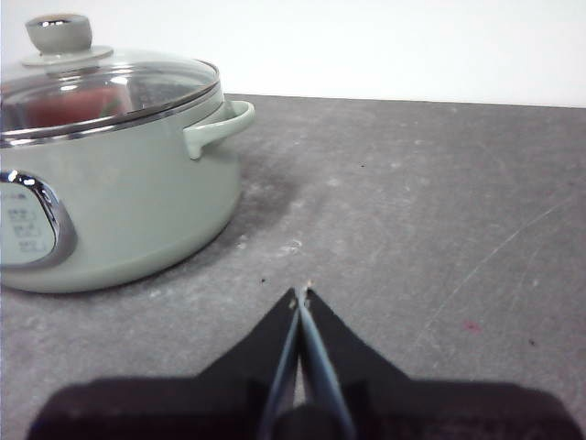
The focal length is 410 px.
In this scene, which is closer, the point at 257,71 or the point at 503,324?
the point at 503,324

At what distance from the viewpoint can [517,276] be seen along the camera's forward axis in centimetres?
32.7

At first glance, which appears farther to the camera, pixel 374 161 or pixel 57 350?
pixel 374 161

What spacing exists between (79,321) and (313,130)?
43.3 centimetres

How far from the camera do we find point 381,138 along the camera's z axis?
1.946ft

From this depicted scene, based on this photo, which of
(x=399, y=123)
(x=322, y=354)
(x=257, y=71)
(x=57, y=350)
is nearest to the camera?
(x=322, y=354)

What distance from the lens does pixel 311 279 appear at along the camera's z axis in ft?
1.113

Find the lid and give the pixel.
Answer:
(111, 88)

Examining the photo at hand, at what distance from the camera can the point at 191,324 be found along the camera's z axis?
0.993 ft

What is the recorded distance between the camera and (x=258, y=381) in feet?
0.228

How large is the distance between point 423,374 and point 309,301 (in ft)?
0.559

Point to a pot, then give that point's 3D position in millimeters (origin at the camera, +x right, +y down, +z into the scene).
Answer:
(120,202), at (-126, -12, 289)

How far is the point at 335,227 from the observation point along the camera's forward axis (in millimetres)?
403

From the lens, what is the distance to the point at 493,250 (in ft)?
1.169

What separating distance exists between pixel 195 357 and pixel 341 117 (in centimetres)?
50.2

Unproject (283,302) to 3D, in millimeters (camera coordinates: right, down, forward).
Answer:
(-5, 23, 116)

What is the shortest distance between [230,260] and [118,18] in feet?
2.369

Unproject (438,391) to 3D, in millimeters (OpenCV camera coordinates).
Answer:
(19, 23, 56)

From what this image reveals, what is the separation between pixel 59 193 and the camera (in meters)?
0.269
